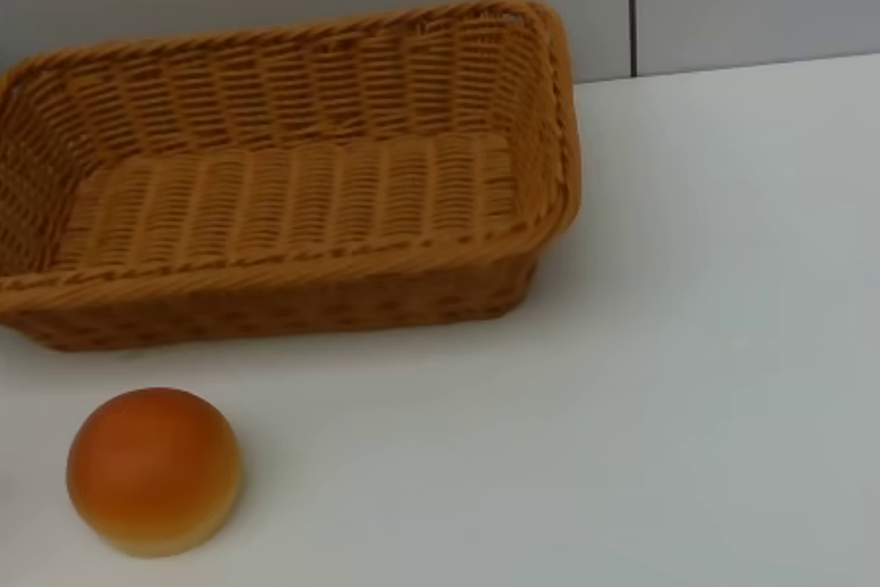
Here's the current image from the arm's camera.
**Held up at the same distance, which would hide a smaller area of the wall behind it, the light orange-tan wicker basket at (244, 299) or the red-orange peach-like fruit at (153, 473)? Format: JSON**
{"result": "the red-orange peach-like fruit"}

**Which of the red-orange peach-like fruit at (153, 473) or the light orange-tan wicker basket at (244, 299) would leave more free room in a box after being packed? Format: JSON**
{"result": "the red-orange peach-like fruit"}

